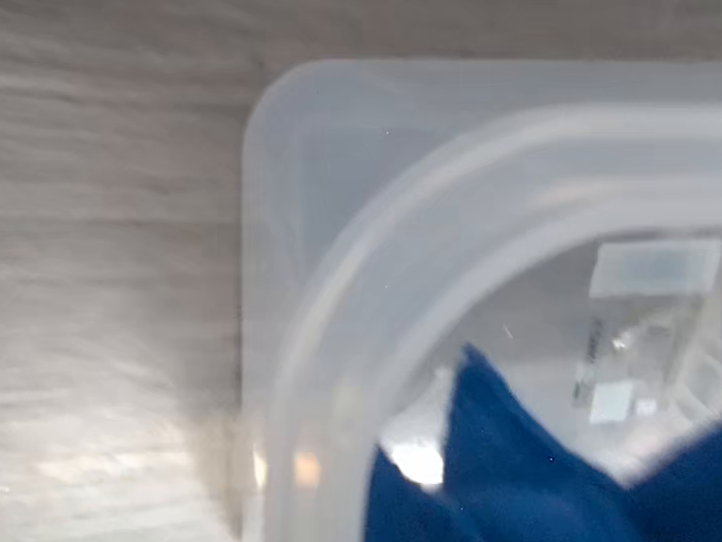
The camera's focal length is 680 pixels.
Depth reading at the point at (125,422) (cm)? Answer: It's about 14.9 centimetres away.
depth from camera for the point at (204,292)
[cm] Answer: Somewhere near 14.5 centimetres.
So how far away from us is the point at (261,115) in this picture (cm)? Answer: The camera is 13.7 centimetres from the point at (261,115).
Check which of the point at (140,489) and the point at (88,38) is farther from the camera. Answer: I'd go with the point at (140,489).
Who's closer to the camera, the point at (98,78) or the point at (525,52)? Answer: That would be the point at (98,78).
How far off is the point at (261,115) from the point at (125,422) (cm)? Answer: Best guess: 7.1 centimetres.
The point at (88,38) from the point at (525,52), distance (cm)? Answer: Roughly 9.5 centimetres in a straight line.
